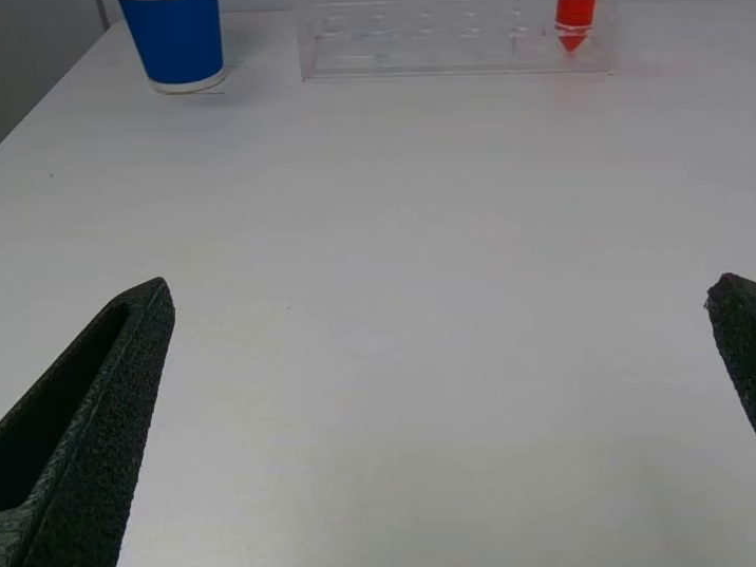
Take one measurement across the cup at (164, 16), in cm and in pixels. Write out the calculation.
True span ≈ 6.7 cm
Edge pixels: (126, 20), (219, 12)
Apparent span = sqrt((219 - 126)^2 + (20 - 12)^2) = 93 px
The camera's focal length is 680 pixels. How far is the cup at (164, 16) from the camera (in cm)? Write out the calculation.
Distance = focal length * true span / apparent span = 680 * 6.7 / 93 = 49.0 cm
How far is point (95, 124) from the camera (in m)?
0.495
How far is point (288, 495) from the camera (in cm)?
25.2
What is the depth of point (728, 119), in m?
0.464
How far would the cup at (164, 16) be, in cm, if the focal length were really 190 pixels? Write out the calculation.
Distance = focal length * true span / apparent span = 190 * 6.7 / 93 = 13.7 cm
